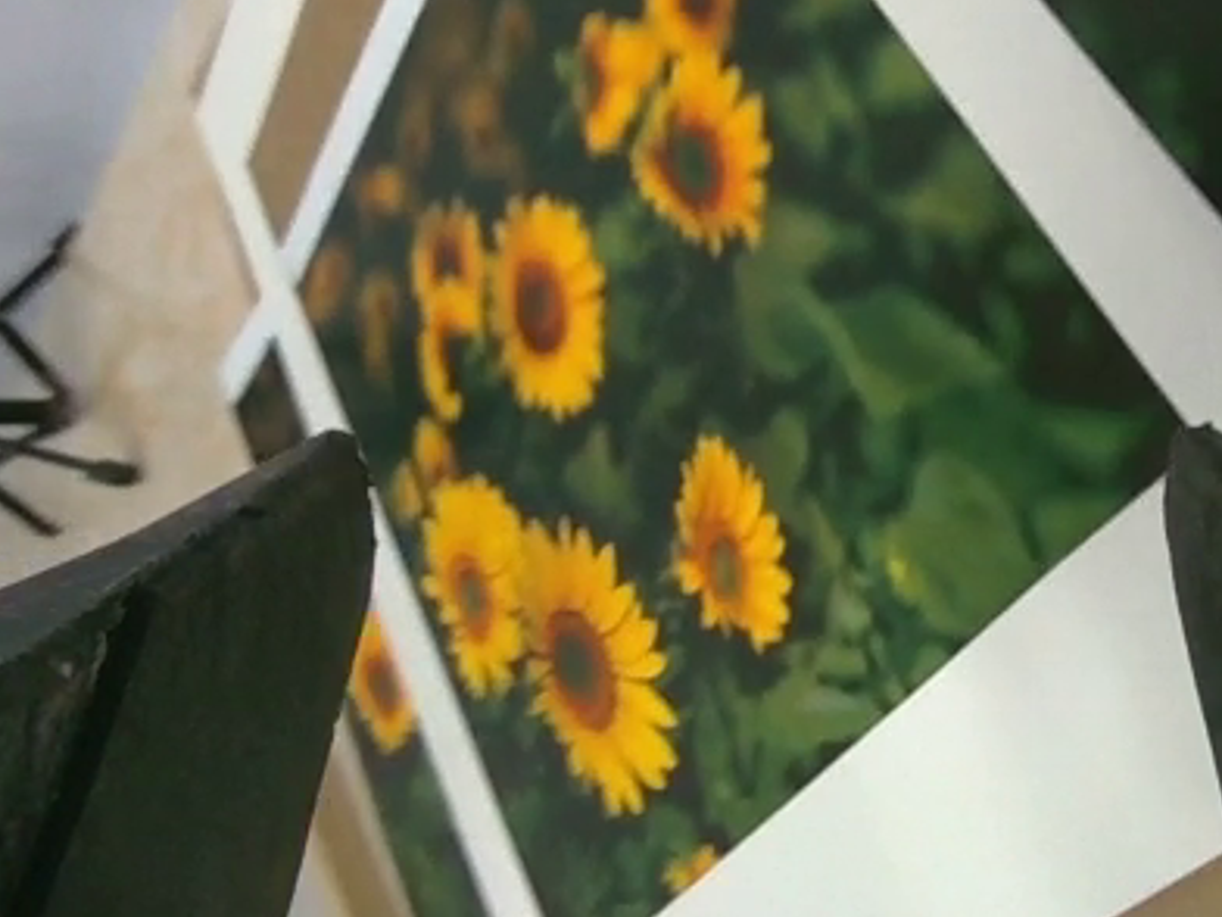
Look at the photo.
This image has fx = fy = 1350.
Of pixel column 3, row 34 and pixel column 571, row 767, pixel column 571, row 767 is lower.
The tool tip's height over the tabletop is 90 millimeters.
